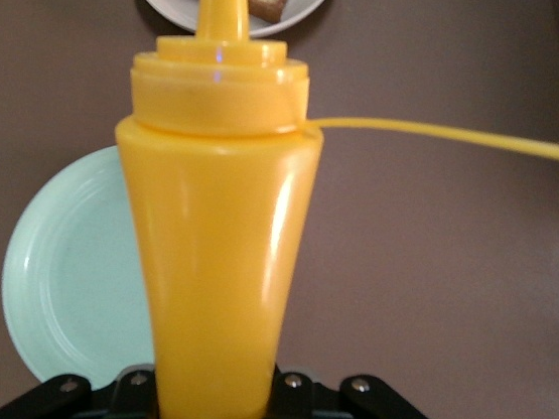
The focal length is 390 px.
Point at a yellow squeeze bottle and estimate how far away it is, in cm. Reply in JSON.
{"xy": [220, 149], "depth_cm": 7.1}
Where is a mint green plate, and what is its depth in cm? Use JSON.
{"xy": [77, 315], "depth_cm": 29.9}
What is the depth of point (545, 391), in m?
0.285
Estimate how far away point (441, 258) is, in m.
0.310
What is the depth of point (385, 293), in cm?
30.4
